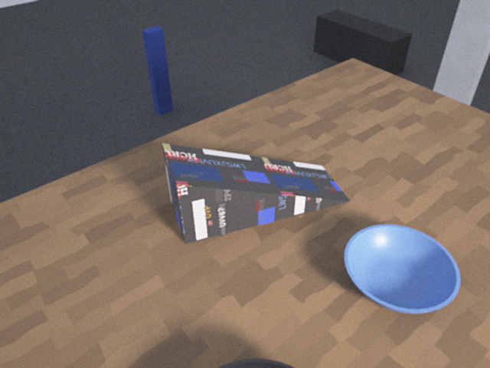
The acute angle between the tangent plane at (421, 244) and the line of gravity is 34 degrees.
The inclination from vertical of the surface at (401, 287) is 90 degrees.
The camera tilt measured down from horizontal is 40 degrees.
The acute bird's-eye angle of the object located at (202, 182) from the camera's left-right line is 19 degrees.
